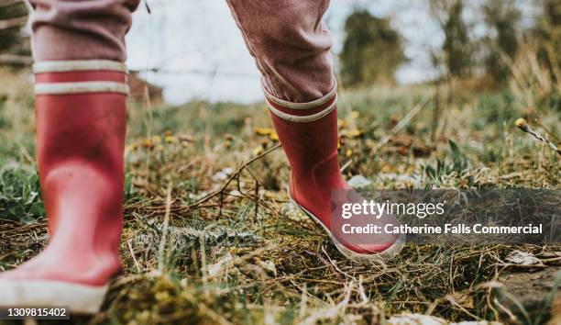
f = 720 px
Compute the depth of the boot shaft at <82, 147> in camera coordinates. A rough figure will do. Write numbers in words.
Six hundred eighty millimetres
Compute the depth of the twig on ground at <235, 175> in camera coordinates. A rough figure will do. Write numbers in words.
Nine hundred ten millimetres
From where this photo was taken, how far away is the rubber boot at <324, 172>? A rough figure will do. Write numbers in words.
Nine hundred sixteen millimetres
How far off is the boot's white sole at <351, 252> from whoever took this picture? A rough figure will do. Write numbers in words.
Eight hundred seventy-nine millimetres
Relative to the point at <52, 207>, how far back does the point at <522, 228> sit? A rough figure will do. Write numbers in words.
Two hundred twelve millimetres
